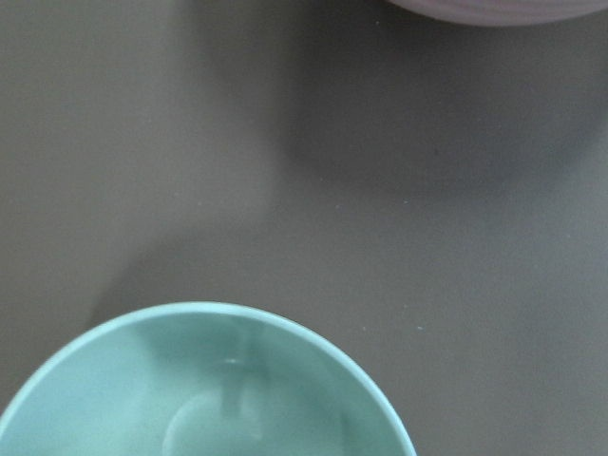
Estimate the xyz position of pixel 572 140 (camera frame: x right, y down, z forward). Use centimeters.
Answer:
(11.7, -3.8, 19.1)

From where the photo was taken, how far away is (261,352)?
17.2 centimetres

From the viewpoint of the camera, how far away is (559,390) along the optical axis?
0.184 meters

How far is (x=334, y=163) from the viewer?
190 millimetres

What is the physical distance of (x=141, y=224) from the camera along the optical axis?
188 millimetres

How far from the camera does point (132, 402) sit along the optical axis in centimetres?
16.9

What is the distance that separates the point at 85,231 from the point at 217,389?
8.7 cm

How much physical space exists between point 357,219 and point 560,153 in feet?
0.307

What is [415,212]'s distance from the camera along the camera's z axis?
0.620 ft

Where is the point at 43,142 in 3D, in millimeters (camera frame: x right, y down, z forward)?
(-114, -37, 190)

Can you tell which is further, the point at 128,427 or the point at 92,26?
the point at 92,26

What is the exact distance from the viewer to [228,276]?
18.7cm

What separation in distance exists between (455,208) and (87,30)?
17.9 centimetres

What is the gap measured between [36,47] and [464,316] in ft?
0.722

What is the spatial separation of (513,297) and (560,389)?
4.2 cm

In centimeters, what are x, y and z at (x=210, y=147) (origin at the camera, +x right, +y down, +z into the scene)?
(-4.1, -3.4, 19.1)

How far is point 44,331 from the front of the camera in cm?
18.5

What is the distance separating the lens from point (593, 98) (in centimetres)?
19.3
